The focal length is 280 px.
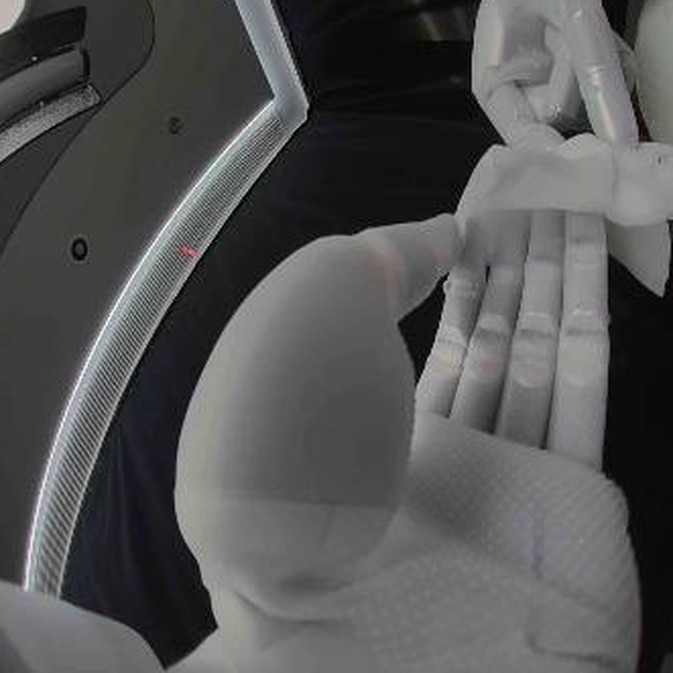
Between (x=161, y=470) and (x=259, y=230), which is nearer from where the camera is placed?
(x=161, y=470)

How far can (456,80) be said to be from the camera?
876 millimetres

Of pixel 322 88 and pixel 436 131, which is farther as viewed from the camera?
pixel 322 88

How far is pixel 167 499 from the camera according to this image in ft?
2.49

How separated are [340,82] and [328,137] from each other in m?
0.30

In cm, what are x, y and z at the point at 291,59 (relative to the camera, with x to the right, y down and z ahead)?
(-30.1, -118.6, 120.4)

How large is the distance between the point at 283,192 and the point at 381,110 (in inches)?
21.53

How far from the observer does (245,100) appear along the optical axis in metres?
1.12

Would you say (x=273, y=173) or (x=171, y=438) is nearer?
(x=171, y=438)

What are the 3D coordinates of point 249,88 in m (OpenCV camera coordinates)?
(-0.472, -0.938, 1.106)

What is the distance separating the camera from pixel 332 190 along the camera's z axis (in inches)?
39.35

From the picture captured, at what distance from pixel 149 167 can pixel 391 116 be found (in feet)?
3.49

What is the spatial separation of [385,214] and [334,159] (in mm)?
414

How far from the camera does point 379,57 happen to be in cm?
100.1

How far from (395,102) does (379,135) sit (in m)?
0.19

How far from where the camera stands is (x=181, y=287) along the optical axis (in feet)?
3.83

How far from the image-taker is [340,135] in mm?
1152

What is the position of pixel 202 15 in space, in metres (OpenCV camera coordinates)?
(-0.673, -1.089, 0.828)

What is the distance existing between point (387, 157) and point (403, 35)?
506 mm

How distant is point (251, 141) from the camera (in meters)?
1.20

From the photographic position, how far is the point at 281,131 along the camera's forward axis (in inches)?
51.34
